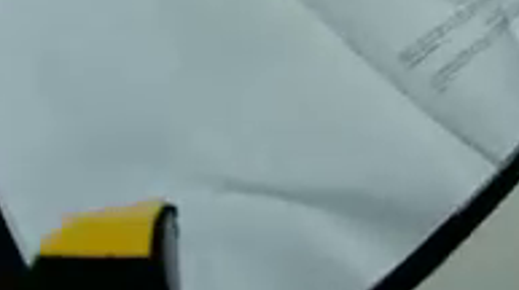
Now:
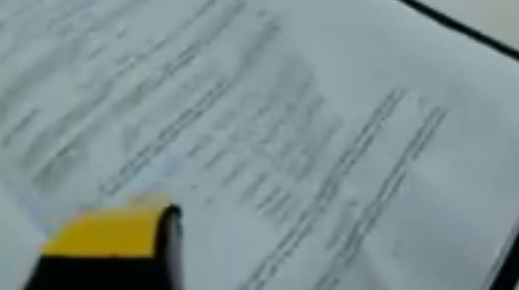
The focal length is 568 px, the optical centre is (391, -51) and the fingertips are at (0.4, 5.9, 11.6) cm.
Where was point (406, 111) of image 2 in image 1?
out of view
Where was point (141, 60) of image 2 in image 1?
out of view
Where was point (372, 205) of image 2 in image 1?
[517, 5]
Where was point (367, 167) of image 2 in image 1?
out of view
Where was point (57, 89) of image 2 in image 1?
out of view
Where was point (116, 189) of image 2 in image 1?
out of view
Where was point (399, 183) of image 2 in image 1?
out of view
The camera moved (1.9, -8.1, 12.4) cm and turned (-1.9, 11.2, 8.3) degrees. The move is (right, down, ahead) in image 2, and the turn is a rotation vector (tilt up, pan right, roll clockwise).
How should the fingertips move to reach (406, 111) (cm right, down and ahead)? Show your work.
Same point in image 1: out of view, so can't triangulate
Depth: about 22.9 cm
Right of the camera: about 0.6 cm
Down from the camera: about 6.7 cm
Offset = (right, down, depth) - fingertips = (0.6, 6.7, 22.9) - (0.4, 5.9, 11.6) = (0.2, 0.8, 11.3) cm
Is that point where the fingertips would close? no
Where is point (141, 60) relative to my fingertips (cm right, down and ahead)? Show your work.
Same point in image 1: out of view, so can't triangulate
Depth: about 23.1 cm
Right of the camera: about -11.1 cm
Down from the camera: about 4.9 cm
Offset = (right, down, depth) - fingertips = (-11.1, 4.9, 23.1) - (0.4, 5.9, 11.6) = (-11.5, -1.0, 11.5) cm
Is that point where the fingertips would close? no
